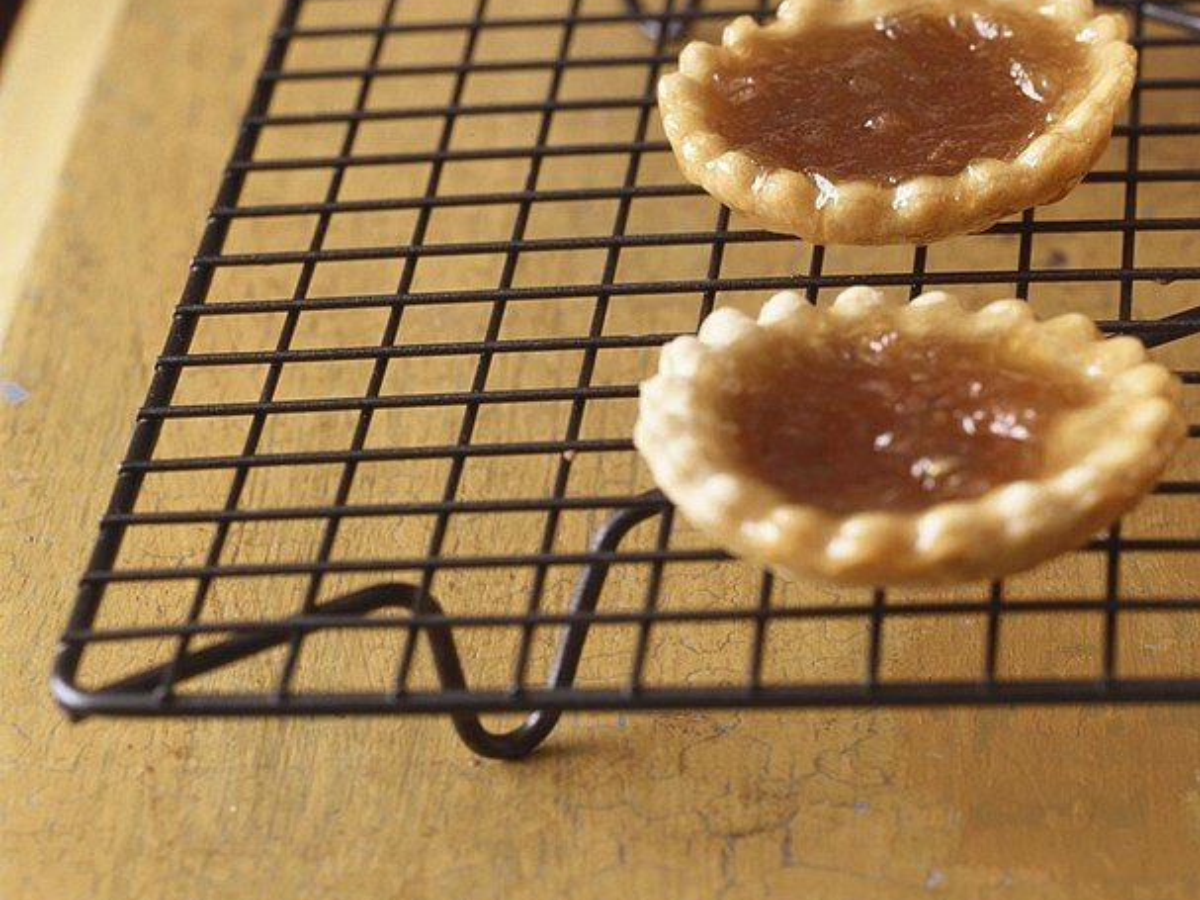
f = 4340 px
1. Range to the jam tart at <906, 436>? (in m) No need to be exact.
Roughly 0.56 m
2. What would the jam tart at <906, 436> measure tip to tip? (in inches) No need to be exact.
Roughly 3 in
